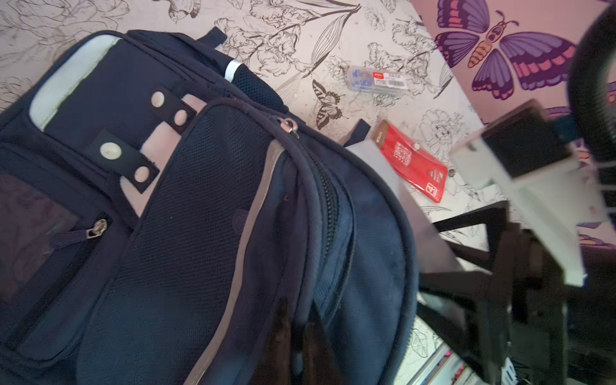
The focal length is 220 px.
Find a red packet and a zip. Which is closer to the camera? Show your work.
Red packet: at (415, 165), depth ~ 40.1 cm
Zip: at (330, 203), depth ~ 10.1 cm
Depths: 10.1 < 40.1
Closer: zip
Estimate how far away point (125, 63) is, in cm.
22.2
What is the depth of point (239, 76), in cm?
24.9
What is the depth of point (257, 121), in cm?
13.8
